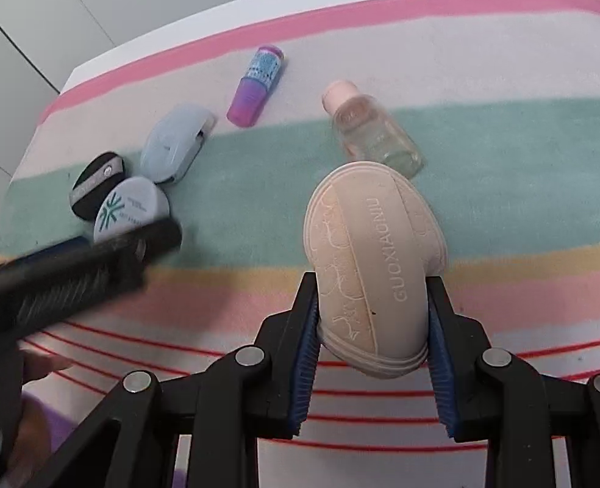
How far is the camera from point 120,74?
12.05 inches

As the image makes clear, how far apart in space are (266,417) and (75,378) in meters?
0.195

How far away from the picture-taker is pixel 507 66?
0.553ft

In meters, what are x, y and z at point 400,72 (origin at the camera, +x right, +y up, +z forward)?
(0.055, 0.096, 0.191)

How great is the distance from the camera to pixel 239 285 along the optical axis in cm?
17.9

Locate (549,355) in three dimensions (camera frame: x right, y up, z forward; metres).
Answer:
(0.094, -0.048, 0.119)

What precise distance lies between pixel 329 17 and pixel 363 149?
0.431 ft

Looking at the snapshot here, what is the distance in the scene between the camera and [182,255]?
19.7 cm

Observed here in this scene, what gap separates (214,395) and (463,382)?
0.049 meters

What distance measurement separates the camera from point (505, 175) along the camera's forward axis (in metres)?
0.150

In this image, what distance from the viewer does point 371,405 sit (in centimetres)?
13.9

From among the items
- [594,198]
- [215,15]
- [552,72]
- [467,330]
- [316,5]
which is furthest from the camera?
[215,15]

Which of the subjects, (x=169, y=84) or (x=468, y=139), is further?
(x=169, y=84)

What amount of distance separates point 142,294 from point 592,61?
292 mm

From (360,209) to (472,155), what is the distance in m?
0.088

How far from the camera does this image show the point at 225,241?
0.190 metres

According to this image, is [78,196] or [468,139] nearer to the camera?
[468,139]

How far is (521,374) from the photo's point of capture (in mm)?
63

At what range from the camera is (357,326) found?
0.096 meters

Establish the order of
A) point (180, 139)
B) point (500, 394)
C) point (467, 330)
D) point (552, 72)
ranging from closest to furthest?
point (500, 394) → point (467, 330) → point (552, 72) → point (180, 139)

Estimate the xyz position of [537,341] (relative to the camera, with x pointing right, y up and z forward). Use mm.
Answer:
(90, -42, 123)

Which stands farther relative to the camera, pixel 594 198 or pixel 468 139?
pixel 468 139

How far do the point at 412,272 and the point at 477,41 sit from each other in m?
0.170
